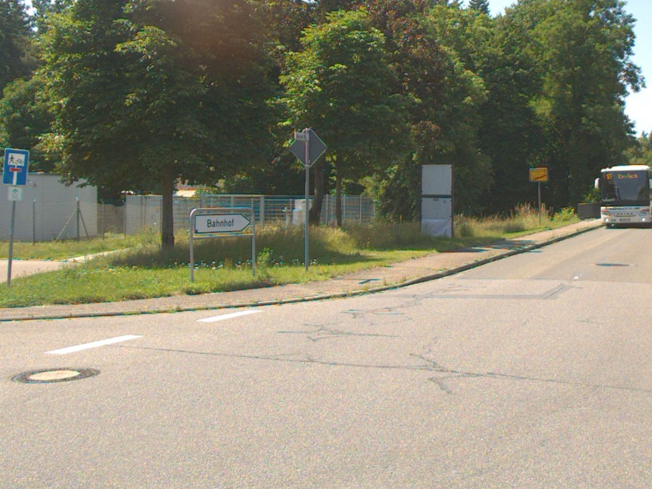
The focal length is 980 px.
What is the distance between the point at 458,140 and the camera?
48.0 metres

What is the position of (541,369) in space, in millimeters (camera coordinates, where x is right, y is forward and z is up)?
(1950, 8807, -1080)

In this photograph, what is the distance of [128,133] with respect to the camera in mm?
26710

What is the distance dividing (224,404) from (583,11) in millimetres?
67913

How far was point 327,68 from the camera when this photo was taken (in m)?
29.0

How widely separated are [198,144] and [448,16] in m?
55.5

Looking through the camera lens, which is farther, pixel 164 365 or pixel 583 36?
pixel 583 36

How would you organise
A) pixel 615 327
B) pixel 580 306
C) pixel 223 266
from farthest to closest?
pixel 223 266, pixel 580 306, pixel 615 327

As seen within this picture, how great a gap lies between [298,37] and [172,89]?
1259 centimetres

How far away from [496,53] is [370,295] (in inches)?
2164

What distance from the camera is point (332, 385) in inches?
323

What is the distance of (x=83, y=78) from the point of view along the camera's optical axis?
1075 inches

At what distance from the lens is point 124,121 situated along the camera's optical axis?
77.5 feet

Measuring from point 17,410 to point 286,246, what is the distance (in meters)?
17.0

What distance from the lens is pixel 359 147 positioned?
28877 millimetres

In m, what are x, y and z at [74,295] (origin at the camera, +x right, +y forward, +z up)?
(-3.92, 15.50, -0.75)

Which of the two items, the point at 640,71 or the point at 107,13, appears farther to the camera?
the point at 640,71

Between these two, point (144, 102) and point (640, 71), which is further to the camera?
point (640, 71)

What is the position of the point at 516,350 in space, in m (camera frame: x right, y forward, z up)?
(1.95, 9.94, -1.03)

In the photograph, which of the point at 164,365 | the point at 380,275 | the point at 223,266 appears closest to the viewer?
the point at 164,365

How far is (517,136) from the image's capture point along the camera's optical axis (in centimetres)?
7515

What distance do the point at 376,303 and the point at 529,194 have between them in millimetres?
60088

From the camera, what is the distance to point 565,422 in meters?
6.74
